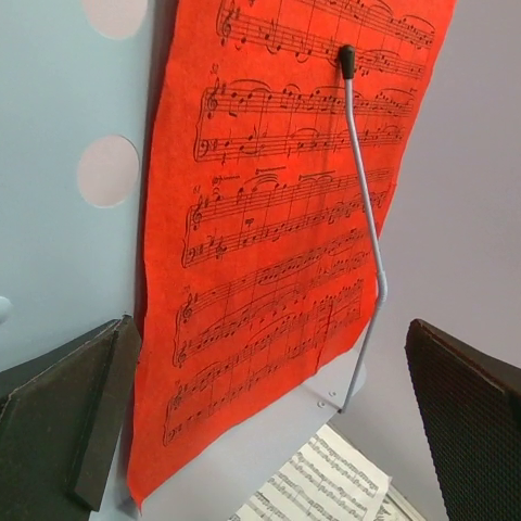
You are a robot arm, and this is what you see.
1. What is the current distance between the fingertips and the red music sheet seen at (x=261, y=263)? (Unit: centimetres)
5
